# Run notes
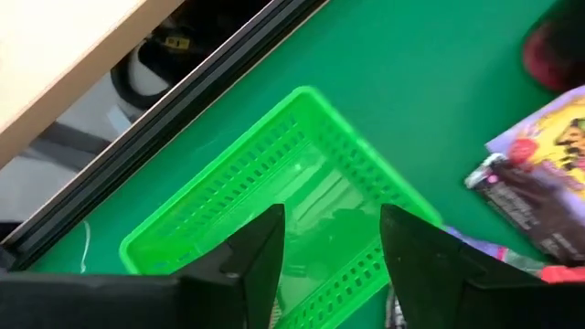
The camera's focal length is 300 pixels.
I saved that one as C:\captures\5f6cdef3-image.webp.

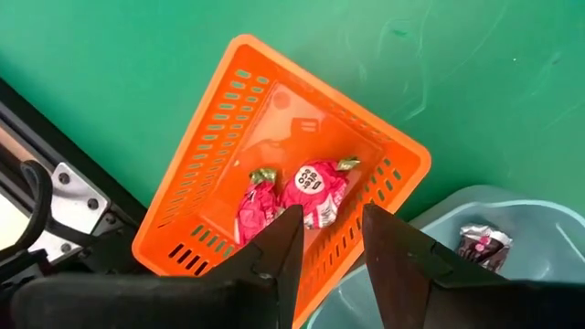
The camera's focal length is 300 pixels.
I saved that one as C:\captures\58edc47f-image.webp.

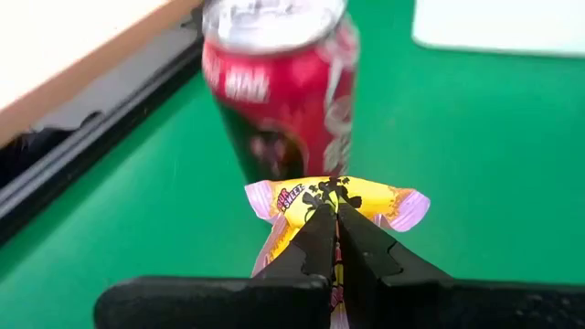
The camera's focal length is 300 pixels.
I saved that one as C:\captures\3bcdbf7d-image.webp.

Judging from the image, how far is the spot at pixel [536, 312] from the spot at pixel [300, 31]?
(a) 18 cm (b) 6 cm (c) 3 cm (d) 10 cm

(d)

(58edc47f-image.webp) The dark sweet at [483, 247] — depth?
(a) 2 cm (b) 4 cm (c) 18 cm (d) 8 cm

(c)

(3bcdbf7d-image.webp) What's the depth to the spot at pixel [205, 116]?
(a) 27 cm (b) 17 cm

(a)

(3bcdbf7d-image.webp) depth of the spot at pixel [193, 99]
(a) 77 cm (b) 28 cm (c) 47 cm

(b)

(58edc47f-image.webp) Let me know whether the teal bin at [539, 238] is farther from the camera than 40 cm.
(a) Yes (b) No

(b)

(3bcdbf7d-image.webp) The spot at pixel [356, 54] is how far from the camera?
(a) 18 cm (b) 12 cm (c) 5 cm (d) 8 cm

(b)

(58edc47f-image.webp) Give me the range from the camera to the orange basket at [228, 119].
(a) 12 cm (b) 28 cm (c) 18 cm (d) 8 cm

(c)

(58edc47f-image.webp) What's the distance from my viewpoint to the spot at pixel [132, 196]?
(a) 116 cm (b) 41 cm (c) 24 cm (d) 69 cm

(c)

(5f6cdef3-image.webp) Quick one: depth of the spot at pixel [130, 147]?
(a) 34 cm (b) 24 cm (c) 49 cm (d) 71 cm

(b)

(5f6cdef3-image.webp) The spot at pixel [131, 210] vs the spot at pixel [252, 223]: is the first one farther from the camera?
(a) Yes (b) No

(a)

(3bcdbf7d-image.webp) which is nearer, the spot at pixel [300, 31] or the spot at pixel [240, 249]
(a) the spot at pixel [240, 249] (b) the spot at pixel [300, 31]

(b)

